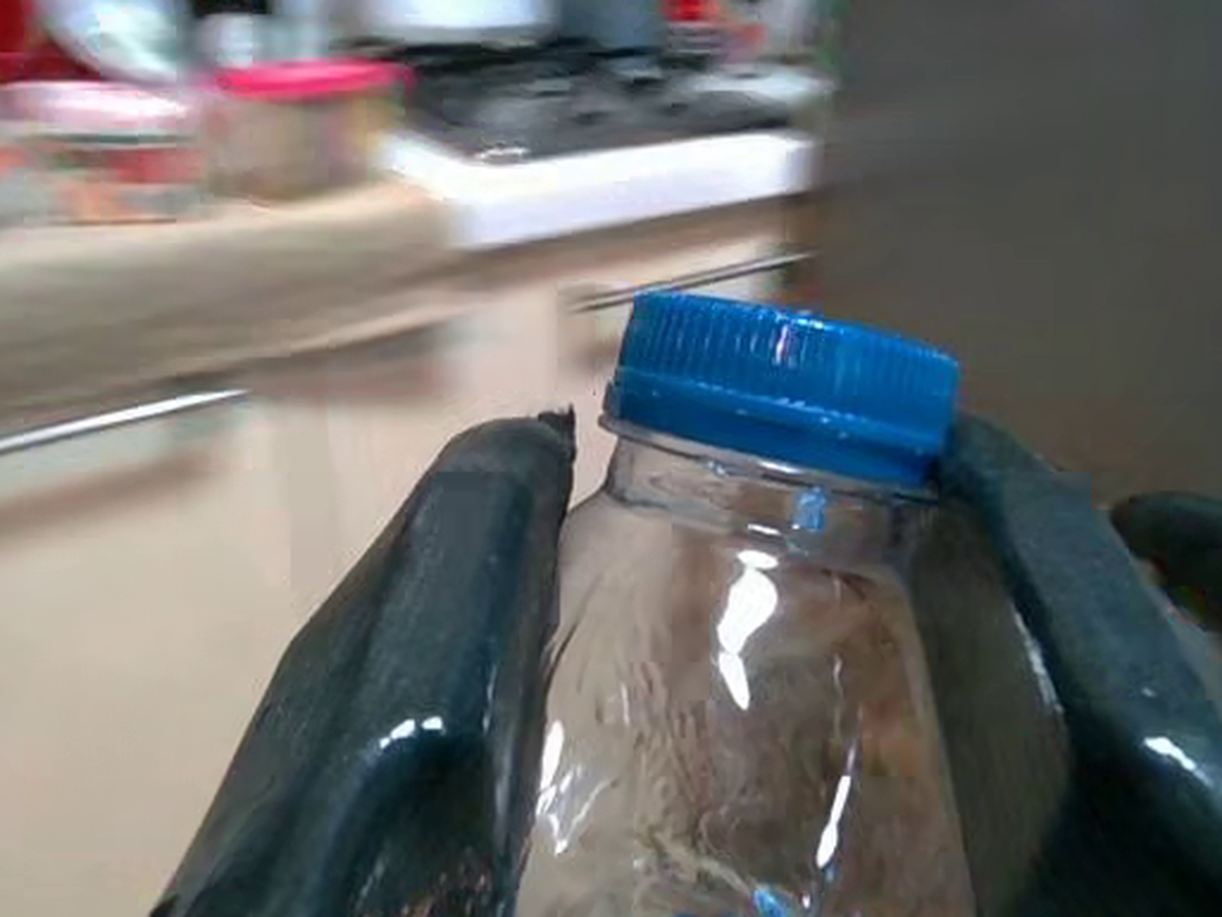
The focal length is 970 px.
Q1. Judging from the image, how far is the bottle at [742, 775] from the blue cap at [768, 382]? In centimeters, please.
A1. Looks like 3.6 cm.

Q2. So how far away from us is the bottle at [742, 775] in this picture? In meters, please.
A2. Roughly 0.088 m.

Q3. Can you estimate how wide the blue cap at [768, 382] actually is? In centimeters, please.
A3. Looks like 1.4 cm.

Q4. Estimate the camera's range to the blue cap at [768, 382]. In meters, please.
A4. 0.086 m, roughly.

